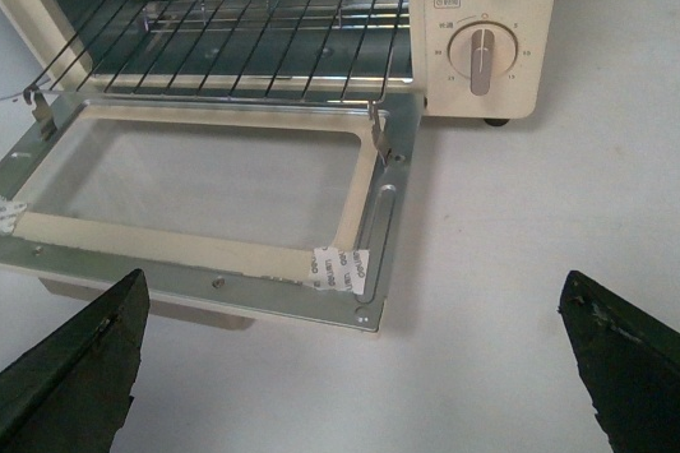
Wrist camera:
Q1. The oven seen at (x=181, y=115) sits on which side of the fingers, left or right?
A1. The oven seen at (x=181, y=115)? left.

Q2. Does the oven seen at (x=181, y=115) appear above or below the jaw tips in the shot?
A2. In the shot, the oven seen at (x=181, y=115) is above the jaw tips.

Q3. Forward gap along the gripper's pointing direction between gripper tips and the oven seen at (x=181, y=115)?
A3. The oven seen at (x=181, y=115): 254mm.

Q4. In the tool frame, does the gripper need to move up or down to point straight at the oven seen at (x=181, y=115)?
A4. Go down.

